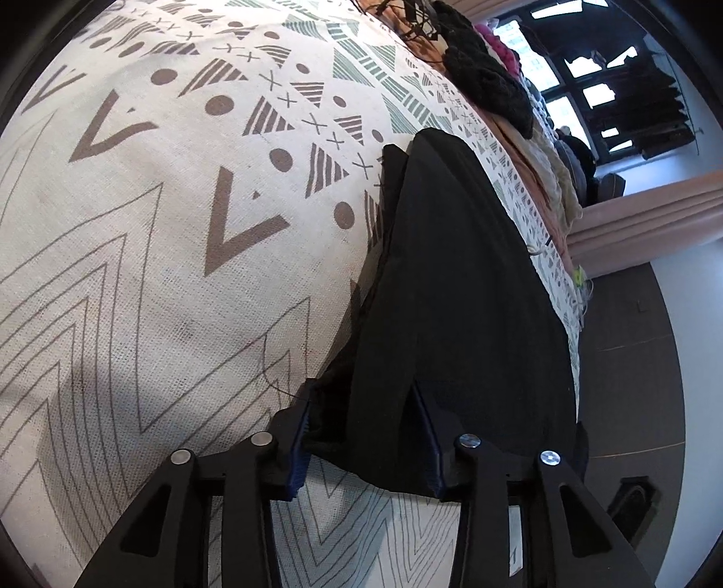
Looking at pixel (x=239, y=269) and pixel (x=441, y=348), the one further back is pixel (x=441, y=348).
A straight line from pixel (x=549, y=118) to pixel (x=455, y=427) would be 2322 mm long.
In the real scene, pixel (x=239, y=269) and pixel (x=441, y=348) are separated by 115 mm, point to point.
The real-world distance between pixel (x=480, y=153) and pixel (x=192, y=320) is approximately 545 mm.
Measured from the camera, the closer of pixel (x=549, y=118) and pixel (x=455, y=427) is pixel (x=455, y=427).
Of the two, pixel (x=480, y=153) and pixel (x=192, y=320), the farther is pixel (x=480, y=153).
The camera sees pixel (x=325, y=528) at a depth of 94 mm.
